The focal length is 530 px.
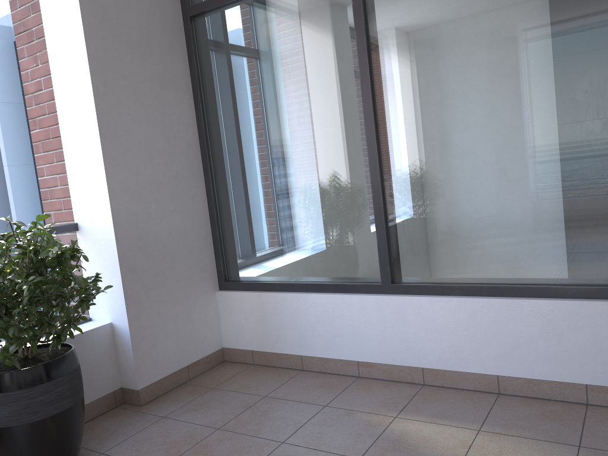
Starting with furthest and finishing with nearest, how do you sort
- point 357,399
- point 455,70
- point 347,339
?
1. point 347,339
2. point 357,399
3. point 455,70

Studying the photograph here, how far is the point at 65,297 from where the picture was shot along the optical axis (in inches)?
94.2

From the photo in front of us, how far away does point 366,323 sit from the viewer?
3.05 m

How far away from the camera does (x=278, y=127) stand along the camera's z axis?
326cm

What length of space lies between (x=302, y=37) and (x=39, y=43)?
1544 millimetres

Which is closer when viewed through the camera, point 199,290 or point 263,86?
point 263,86

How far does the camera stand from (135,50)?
316 centimetres

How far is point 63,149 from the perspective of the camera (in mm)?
3113

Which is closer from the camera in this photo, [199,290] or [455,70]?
[455,70]

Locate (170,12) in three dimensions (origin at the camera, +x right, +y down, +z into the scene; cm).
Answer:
(-86, -140, 342)

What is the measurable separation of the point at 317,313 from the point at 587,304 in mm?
1474

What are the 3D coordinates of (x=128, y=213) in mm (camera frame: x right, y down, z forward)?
(-1021, -85, 3063)

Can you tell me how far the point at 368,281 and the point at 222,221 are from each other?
3.71 feet

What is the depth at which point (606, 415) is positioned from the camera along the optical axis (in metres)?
2.36

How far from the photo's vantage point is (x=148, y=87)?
10.6 feet

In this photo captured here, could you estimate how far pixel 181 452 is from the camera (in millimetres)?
2477

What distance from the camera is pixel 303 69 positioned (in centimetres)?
310

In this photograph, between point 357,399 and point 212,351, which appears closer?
point 357,399

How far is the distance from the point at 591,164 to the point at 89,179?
2607mm

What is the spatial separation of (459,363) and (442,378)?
14 centimetres

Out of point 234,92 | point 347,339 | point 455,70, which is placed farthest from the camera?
point 234,92

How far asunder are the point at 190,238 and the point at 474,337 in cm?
186

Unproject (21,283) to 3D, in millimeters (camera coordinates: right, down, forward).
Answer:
(-1150, 226, 2146)
